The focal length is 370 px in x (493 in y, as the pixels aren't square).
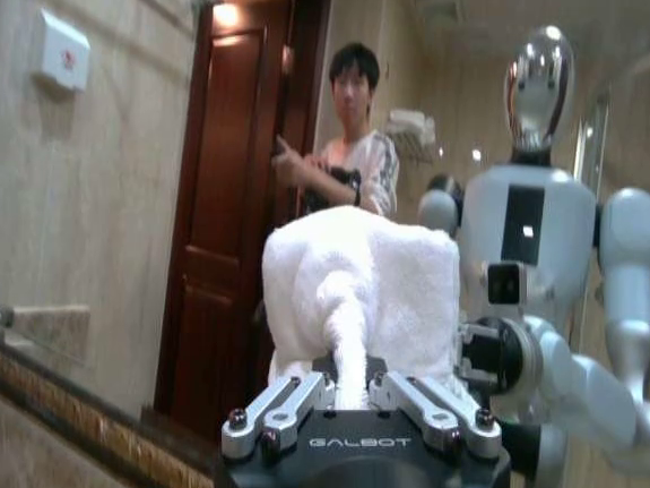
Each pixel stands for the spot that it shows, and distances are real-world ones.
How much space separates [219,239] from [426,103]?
1413 mm

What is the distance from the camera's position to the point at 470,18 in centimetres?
202.3

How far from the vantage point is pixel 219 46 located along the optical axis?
1934mm

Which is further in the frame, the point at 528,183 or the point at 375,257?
the point at 528,183

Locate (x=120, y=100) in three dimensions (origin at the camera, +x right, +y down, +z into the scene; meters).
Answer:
(-0.533, -0.280, 0.953)

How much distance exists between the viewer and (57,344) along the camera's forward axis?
3.014ft

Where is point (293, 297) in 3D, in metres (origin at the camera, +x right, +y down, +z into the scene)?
(-0.019, 0.023, 0.216)

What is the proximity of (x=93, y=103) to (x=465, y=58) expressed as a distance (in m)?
2.03

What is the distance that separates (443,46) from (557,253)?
180.1cm

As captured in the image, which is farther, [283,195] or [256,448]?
[283,195]

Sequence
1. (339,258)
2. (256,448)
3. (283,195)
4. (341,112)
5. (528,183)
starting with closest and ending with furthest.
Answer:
(256,448)
(339,258)
(528,183)
(341,112)
(283,195)

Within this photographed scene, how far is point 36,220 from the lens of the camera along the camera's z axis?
82.3cm

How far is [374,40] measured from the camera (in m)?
1.70

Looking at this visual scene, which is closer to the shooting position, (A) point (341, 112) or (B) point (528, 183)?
(B) point (528, 183)

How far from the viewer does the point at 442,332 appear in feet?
0.70

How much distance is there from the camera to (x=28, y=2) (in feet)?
2.49

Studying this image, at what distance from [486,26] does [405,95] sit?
0.53 m

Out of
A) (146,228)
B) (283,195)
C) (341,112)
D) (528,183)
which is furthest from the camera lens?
(283,195)

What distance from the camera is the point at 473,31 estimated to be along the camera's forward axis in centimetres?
209.0

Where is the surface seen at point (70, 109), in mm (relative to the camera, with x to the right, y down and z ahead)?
(-594, -235, 854)

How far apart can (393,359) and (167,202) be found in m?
1.06

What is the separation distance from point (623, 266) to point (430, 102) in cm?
175.2

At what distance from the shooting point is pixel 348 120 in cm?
134.4
